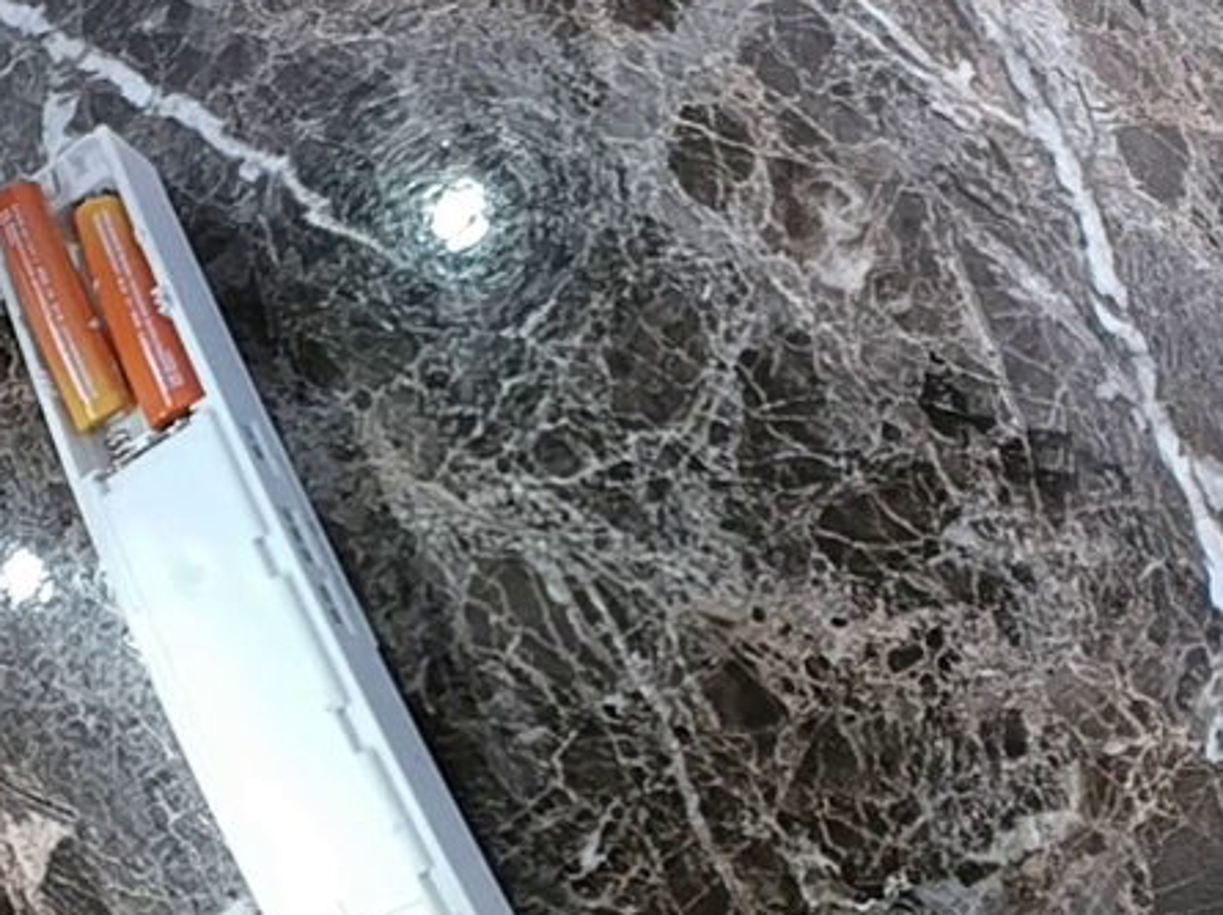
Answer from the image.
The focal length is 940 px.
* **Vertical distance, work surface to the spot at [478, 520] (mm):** 0
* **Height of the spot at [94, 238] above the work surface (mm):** 23
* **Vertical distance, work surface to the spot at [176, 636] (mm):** 23
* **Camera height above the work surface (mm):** 144
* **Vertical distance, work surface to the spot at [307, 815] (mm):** 24
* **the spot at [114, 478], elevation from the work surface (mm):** 22
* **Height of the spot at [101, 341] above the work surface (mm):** 23
